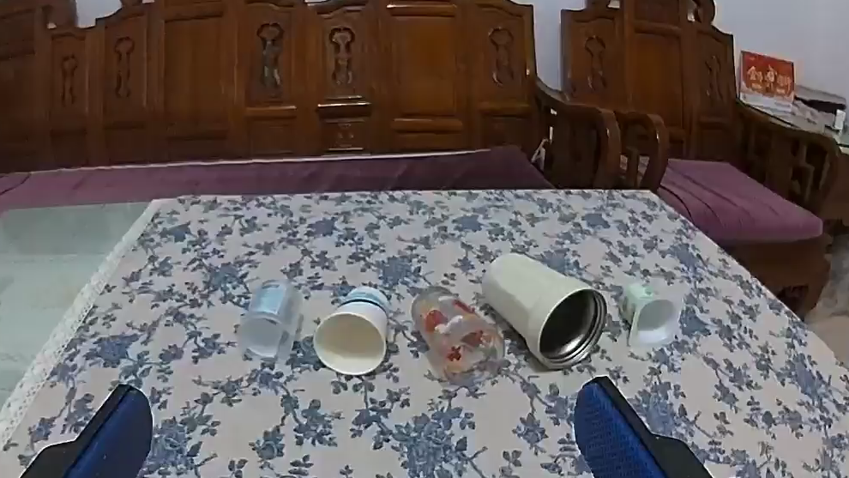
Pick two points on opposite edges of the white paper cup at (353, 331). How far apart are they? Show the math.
Real size ≈ 6.9 cm
Opposite edges: (316, 331), (387, 331)
Size in the image = 387 − 316 = 71 px
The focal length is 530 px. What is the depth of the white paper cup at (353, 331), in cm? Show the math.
Distance = focal length × real size ÷ size in the image = 530 × 6.9 ÷ 71 = 51.5 cm
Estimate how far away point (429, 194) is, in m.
0.955
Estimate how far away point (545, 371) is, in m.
0.509
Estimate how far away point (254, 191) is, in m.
1.301
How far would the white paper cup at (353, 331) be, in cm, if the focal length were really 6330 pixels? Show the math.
Distance = focal length × real size ÷ size in the image = 6330 × 6.9 ÷ 71 = 615.2 cm
